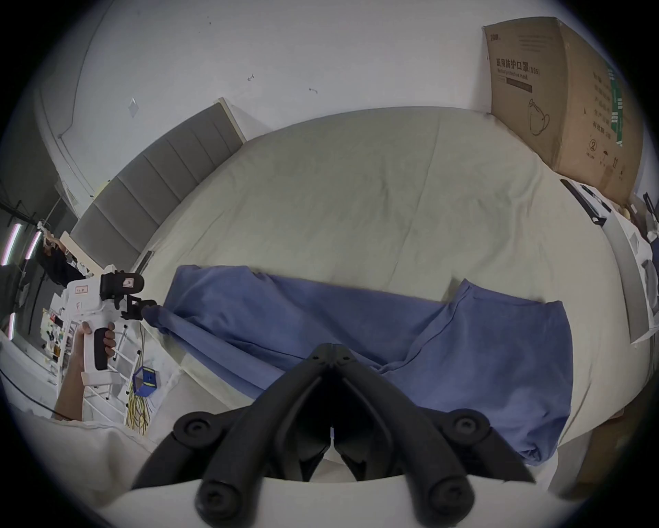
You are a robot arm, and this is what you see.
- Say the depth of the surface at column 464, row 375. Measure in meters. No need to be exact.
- 0.13 m
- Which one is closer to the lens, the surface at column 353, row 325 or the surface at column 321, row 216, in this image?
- the surface at column 353, row 325
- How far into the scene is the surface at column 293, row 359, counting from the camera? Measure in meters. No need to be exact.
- 0.19 m
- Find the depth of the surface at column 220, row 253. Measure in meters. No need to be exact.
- 0.36 m
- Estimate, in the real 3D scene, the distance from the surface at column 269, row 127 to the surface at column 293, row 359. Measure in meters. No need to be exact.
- 1.31 m
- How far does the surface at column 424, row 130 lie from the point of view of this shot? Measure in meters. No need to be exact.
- 0.47 m
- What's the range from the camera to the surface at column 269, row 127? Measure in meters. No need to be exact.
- 1.01 m
